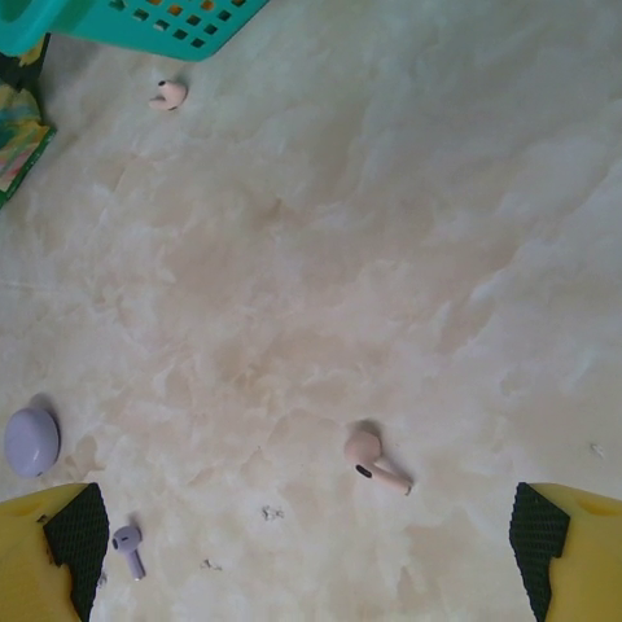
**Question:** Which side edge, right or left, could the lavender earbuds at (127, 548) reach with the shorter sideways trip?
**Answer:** left

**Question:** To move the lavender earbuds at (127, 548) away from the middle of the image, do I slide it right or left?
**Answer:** left

